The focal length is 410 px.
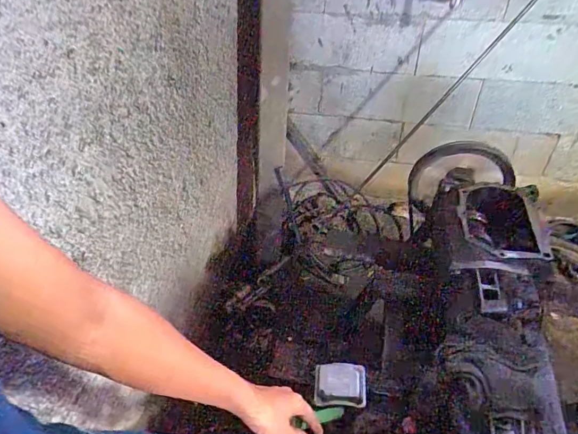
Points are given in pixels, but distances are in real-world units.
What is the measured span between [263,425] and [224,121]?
3.876 feet

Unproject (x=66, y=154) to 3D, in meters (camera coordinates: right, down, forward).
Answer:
(-0.404, -0.112, 0.753)

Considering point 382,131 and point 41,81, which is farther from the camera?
point 382,131

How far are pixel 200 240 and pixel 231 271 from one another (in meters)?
0.221

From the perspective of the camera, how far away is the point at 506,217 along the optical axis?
78.0 cm

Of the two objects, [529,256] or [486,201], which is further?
[486,201]

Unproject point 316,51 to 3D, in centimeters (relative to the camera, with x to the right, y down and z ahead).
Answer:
(10.6, -62.4, 154.6)

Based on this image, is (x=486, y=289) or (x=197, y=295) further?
(x=197, y=295)

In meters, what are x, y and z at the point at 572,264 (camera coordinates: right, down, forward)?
(1.118, 0.189, 1.592)

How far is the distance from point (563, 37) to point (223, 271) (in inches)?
53.83

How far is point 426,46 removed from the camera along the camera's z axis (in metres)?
1.330

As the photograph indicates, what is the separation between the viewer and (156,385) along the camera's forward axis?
453mm

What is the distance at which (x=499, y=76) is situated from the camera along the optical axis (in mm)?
1358

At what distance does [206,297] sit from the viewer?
1458 millimetres

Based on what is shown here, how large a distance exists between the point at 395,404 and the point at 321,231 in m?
1.224

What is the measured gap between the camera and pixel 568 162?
62.79 inches

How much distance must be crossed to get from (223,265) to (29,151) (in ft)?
3.060

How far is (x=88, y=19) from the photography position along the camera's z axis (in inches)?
30.30

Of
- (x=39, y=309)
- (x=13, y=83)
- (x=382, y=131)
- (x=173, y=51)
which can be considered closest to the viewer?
(x=39, y=309)

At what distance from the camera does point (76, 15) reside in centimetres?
74.1

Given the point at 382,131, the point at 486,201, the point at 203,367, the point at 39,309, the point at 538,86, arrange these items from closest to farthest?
1. the point at 39,309
2. the point at 203,367
3. the point at 486,201
4. the point at 538,86
5. the point at 382,131

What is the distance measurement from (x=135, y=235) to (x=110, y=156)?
21.4 cm

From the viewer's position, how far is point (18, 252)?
30.7 cm
